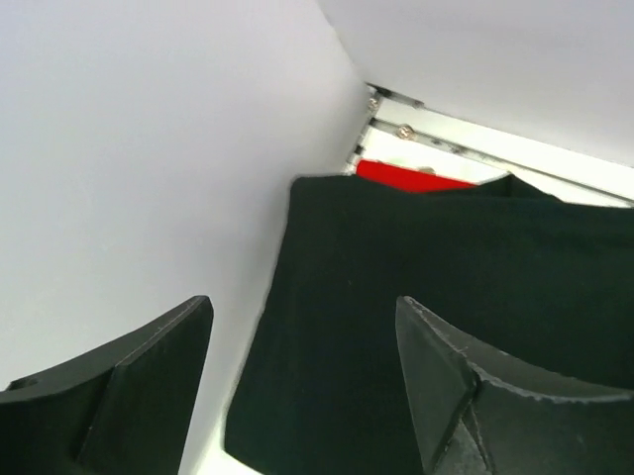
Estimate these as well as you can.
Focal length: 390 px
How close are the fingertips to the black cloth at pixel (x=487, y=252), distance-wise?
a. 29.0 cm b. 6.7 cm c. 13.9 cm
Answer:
c. 13.9 cm
